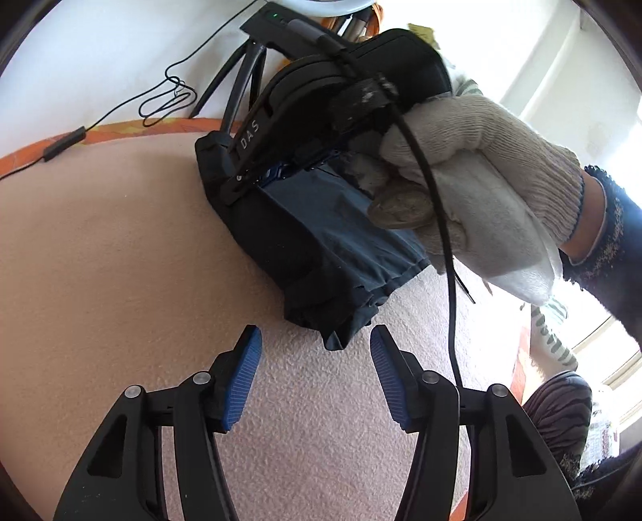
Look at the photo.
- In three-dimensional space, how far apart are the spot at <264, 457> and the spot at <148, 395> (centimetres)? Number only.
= 7.5
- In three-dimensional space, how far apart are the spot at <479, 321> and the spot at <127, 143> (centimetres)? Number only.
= 52.7
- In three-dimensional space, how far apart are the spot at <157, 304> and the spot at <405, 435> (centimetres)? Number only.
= 19.4
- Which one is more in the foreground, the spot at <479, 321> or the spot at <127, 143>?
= spot at <127, 143>
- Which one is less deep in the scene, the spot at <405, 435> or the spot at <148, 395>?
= spot at <148, 395>
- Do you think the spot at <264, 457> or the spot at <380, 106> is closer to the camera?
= spot at <380, 106>
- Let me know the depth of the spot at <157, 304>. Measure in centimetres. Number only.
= 13.1
